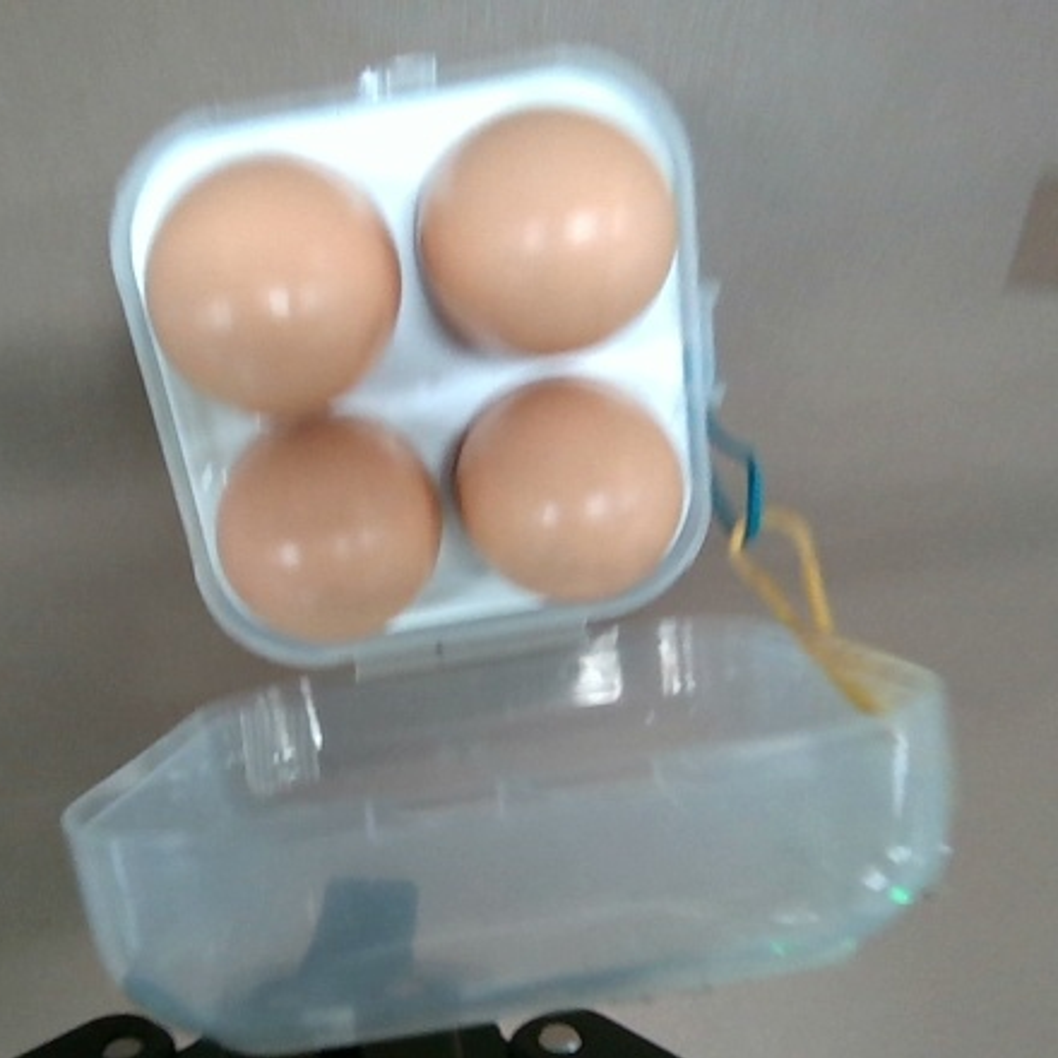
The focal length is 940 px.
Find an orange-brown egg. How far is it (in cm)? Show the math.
Position in the image: (571, 479)
Edges: (520, 389), (622, 593)
Size in pixels = √((622 - 520)² + (593 - 389)²) = 228 px
Physical size ≈ 4.1 cm
Depth = focal length × physical size / size in pixels = 940 × 4.1 / 228 = 16.9 cm
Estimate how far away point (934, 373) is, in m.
0.212
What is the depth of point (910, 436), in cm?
21.7
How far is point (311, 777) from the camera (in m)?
0.234
